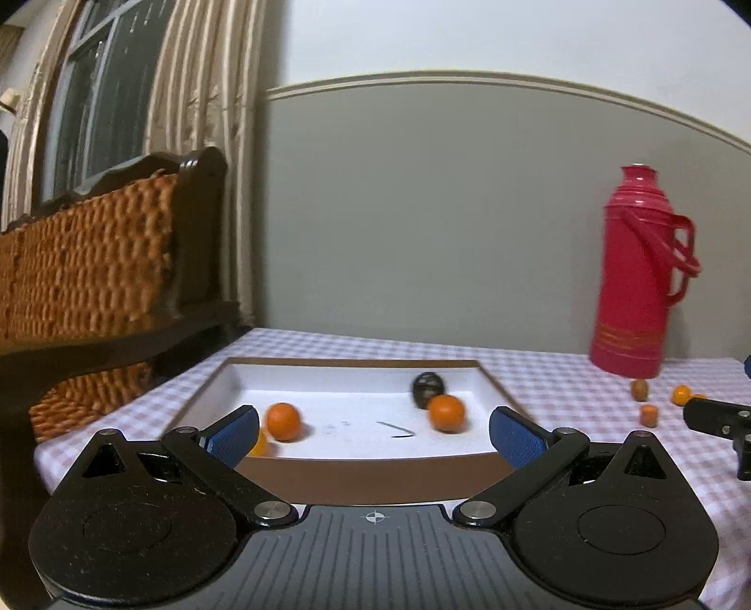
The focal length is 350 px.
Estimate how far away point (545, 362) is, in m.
0.571
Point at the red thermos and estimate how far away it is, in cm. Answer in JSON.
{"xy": [633, 277], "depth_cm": 46.2}
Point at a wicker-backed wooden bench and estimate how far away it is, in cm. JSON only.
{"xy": [94, 281], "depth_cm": 61.8}
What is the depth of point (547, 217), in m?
0.607
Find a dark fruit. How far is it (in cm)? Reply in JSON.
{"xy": [427, 387], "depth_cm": 39.9}
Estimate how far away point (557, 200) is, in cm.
59.4
